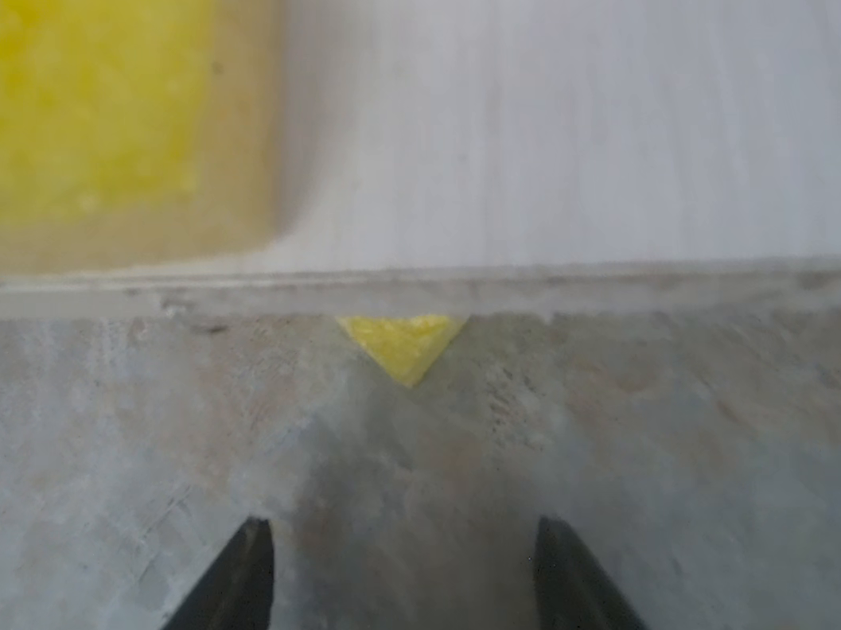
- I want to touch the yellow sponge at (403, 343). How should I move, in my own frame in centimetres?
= right by 0.1; up by 2.3; forward by 2.6
